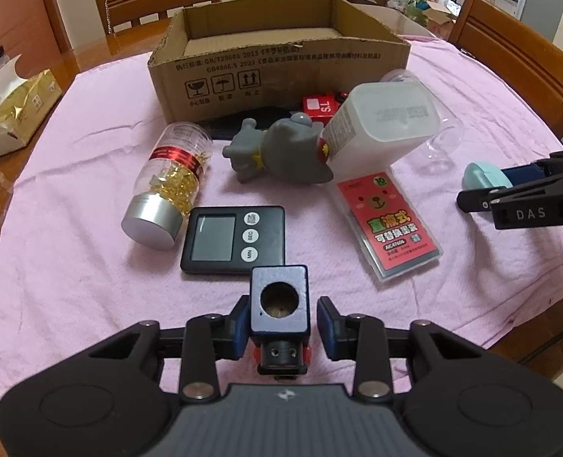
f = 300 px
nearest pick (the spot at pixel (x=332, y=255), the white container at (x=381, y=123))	white container at (x=381, y=123)
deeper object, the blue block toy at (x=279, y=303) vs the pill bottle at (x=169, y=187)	pill bottle
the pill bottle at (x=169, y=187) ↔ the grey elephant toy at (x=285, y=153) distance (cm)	8
